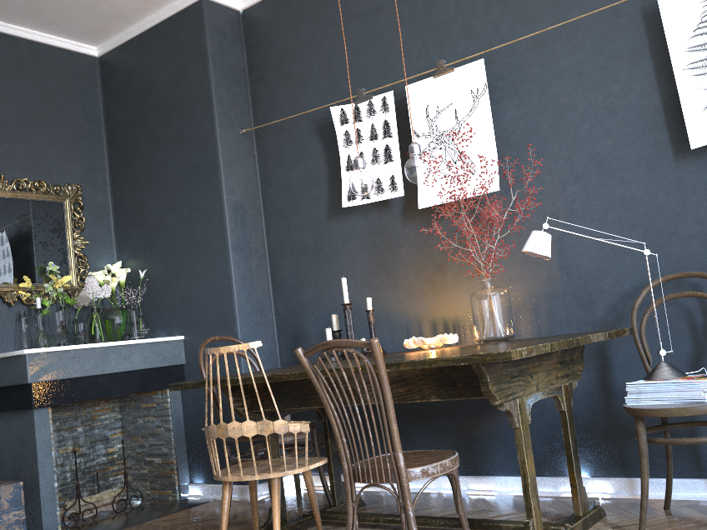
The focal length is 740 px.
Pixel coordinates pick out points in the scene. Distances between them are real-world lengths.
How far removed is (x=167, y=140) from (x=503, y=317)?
2.52 m

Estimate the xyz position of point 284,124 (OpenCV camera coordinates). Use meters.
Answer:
(-0.41, -0.84, 4.44)

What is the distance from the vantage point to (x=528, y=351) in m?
2.23

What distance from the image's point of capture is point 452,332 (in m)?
3.71

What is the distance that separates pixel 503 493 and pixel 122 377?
7.16 ft

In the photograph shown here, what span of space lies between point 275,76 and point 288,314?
1442mm

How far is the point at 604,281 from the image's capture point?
323cm

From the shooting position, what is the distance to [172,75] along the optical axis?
15.2 feet

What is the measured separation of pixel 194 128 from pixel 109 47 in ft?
3.50

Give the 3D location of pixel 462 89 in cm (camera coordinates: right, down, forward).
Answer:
(53, -85, 358)

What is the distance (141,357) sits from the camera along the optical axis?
430 centimetres

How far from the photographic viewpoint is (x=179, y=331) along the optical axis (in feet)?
15.0

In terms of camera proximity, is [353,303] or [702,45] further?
[353,303]

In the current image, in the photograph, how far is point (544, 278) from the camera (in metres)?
3.41

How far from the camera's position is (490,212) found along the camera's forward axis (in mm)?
3157

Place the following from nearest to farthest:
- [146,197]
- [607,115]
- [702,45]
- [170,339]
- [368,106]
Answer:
[702,45] → [607,115] → [368,106] → [170,339] → [146,197]

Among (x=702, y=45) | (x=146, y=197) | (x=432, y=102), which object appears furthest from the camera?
(x=146, y=197)

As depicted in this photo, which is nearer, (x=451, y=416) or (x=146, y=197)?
(x=451, y=416)

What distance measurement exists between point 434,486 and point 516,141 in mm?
1767

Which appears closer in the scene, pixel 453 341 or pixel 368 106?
pixel 453 341

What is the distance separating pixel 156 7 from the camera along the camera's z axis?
4615mm

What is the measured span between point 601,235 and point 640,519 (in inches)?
48.6

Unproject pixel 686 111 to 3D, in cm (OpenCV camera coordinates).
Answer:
(133, -62, 293)
